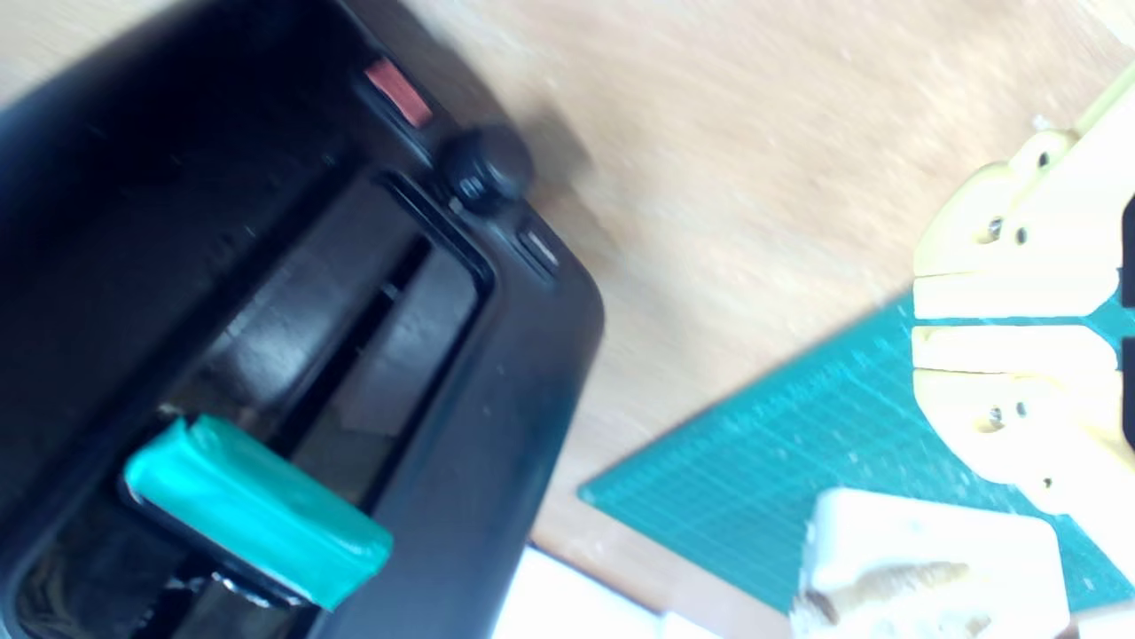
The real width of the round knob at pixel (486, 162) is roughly 3.7 cm.
